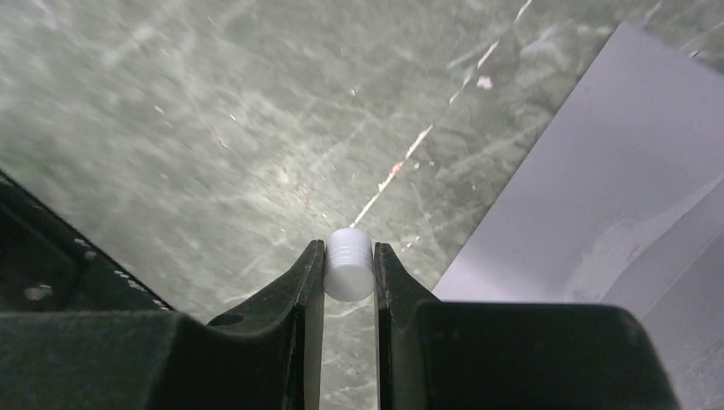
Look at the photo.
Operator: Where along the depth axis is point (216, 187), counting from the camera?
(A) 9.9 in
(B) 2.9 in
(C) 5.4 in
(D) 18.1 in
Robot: (A)
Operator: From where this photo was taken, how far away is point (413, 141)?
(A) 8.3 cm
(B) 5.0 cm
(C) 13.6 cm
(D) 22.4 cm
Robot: (D)
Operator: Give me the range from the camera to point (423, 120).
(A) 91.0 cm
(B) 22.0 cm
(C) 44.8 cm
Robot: (B)
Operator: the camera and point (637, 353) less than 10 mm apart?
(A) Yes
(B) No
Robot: (B)
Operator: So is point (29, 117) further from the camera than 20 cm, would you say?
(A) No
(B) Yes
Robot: (B)
